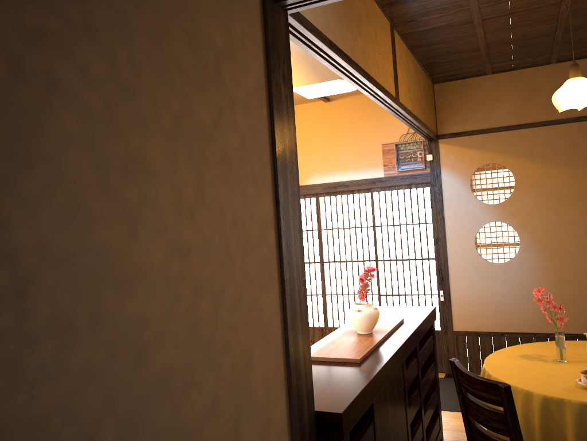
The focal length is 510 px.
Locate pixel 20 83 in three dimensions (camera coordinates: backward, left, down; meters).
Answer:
(-0.86, 0.46, -0.21)

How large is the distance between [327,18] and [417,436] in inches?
93.3

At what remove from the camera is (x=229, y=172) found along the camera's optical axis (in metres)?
1.46

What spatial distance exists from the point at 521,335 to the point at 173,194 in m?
4.75

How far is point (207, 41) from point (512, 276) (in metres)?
4.53

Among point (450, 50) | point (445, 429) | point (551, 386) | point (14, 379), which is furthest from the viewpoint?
point (450, 50)

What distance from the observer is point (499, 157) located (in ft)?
16.8

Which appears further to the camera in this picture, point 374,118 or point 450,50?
point 374,118

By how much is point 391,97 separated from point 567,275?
2.79 meters

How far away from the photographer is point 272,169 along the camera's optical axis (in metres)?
1.72

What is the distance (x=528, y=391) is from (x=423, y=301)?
4489 mm

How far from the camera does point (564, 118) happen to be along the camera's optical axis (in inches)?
192

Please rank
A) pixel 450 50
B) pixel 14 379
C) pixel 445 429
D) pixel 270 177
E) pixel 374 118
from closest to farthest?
pixel 14 379 → pixel 270 177 → pixel 445 429 → pixel 450 50 → pixel 374 118

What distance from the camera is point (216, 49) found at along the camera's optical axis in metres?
1.45

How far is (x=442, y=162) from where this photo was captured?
534 centimetres

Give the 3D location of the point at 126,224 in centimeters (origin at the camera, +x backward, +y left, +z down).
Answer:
(-107, 35, 4)

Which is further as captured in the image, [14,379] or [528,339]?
[528,339]

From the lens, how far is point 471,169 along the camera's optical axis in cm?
522

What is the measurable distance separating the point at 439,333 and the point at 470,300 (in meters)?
0.48

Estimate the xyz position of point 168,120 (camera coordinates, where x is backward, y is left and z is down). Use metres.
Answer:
(-1.22, 0.30, -0.21)

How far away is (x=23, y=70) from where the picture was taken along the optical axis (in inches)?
34.2

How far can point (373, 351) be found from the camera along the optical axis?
2.63 metres

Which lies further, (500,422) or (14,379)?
(500,422)
